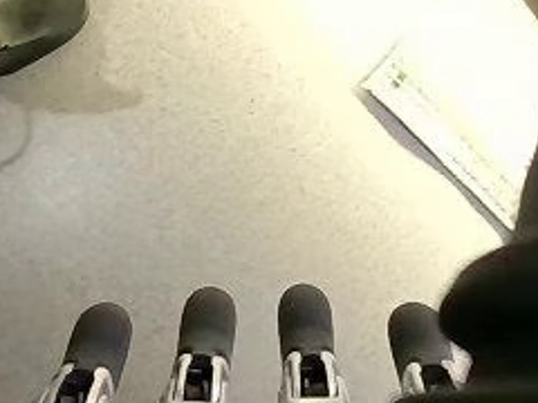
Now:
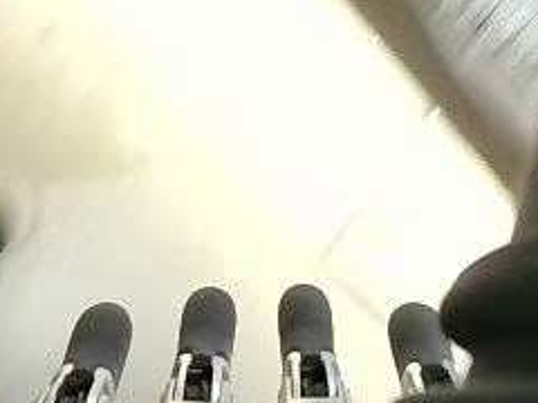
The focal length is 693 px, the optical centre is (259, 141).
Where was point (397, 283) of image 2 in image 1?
[423, 114]
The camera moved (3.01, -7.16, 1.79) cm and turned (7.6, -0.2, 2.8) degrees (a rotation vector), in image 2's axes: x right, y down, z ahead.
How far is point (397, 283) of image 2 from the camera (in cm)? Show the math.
In image 1: (423, 114)
Lens distortion: small
With the camera's turn undone = (423, 114) rotated by (-7.6, 0.2, -2.8) degrees = (427, 198)
Parallax in y = 198 - 283 = -85 px
Pixels from centre = 198 - 141 = 57 px
Depth = (focal length * move down - pixels from centre * move ahead) / parallax = (693 * (-7.16) - 57 * 1.79) / (-85) = (-4961.88 - 102.03) / (-85) = -5063.91 / (-85) = 59.6 cm
